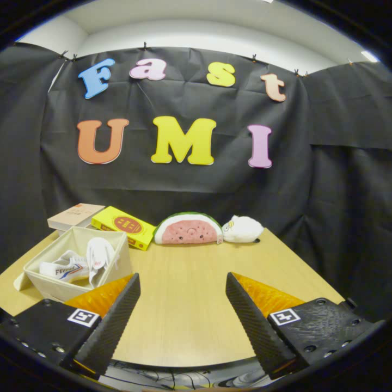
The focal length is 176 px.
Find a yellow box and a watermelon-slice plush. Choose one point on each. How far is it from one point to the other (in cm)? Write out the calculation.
Yellow box: at (123, 225), depth ≈ 70.2 cm
Watermelon-slice plush: at (188, 229), depth ≈ 71.7 cm
Difference in the image plane ≈ 27.2 cm
Depth difference = 71.7 - 70.2 = 1.5 cm
Straight-line distance = √(difference in the image plane² + depth difference²) = √(27.2² + 1.5²) = 27.2 cm
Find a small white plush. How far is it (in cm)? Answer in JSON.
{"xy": [242, 229], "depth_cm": 74.2}
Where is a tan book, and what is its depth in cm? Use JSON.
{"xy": [75, 215], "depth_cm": 65.8}
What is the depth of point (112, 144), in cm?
94.7
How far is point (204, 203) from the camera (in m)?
1.039
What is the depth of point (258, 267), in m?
0.567
